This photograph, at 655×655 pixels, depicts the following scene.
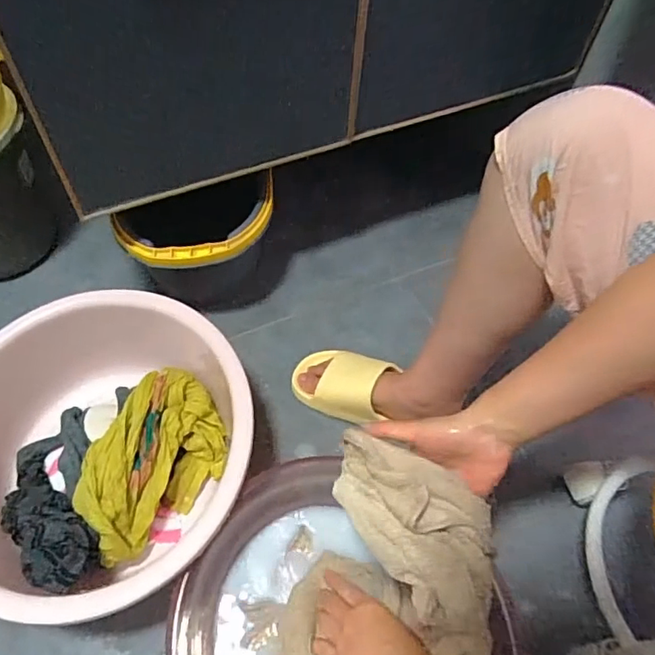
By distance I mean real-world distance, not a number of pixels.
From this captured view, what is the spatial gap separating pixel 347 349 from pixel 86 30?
558 mm

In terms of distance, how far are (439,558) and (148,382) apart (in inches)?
15.78

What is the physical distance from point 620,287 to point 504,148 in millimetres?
144

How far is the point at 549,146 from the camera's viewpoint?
424mm

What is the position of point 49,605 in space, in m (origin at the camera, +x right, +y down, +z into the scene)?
(-0.274, 0.269, 0.499)

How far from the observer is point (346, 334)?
0.85 metres

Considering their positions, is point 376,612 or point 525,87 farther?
point 525,87

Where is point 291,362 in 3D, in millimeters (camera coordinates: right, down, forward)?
(-61, 50, 806)

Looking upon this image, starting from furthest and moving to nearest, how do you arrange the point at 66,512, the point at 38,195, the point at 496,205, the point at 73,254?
the point at 73,254 → the point at 38,195 → the point at 66,512 → the point at 496,205

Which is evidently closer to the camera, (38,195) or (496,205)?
(496,205)

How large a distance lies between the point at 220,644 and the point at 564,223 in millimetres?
555

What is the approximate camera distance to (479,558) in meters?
0.50

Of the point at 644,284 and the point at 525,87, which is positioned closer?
the point at 644,284

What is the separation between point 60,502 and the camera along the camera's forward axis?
630 mm

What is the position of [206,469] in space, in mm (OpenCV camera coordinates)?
(-166, 186, 695)

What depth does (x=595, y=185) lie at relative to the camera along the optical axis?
42.2 cm

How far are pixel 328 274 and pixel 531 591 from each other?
52.2cm

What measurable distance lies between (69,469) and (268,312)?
37.6 centimetres

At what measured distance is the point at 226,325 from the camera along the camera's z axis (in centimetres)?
83.6

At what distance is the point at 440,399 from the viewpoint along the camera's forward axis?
669 millimetres

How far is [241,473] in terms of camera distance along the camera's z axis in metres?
0.60

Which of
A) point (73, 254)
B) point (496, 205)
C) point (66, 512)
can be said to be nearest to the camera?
point (496, 205)

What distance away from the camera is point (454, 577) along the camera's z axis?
496 millimetres
